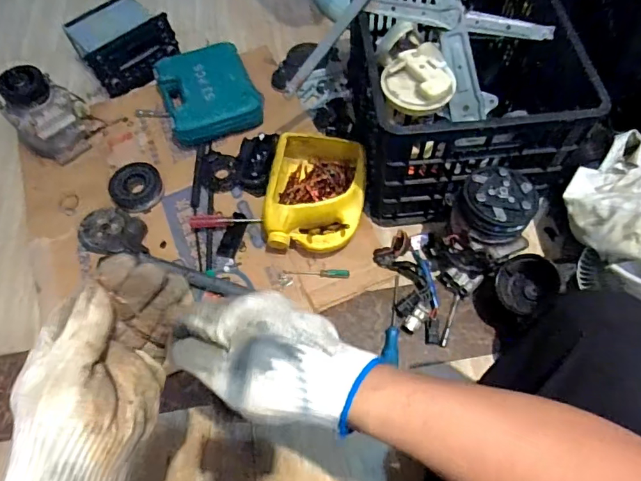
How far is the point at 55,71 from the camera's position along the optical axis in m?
1.255

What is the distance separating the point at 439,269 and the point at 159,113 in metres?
0.741

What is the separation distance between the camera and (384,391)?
27.8cm

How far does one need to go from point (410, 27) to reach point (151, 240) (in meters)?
0.712

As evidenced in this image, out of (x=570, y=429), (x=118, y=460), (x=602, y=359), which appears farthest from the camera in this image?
(x=602, y=359)

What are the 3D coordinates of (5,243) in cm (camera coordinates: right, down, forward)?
(-66.1, 0.6, 97.3)

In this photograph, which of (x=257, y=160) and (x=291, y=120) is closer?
(x=257, y=160)

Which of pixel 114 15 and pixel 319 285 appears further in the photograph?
pixel 114 15

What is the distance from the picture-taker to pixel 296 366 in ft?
0.916

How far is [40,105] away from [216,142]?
36.0cm

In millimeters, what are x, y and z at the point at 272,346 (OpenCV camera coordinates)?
(-29, 65, 282)

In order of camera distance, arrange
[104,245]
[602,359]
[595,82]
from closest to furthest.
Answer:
[602,359] < [595,82] < [104,245]

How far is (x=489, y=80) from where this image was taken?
1.015 meters

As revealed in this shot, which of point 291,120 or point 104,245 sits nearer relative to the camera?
point 104,245

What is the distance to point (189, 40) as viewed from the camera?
124.6 cm

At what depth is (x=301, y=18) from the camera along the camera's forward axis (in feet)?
4.170

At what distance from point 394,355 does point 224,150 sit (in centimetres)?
56.5

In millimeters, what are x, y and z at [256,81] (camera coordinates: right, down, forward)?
(-157, -393, 1146)

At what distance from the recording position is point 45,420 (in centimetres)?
27.4

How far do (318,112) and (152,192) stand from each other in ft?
1.346

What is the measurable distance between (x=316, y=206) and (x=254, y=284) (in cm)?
18.7

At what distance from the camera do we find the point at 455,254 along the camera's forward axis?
2.626 ft

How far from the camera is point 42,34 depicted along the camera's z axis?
4.249ft
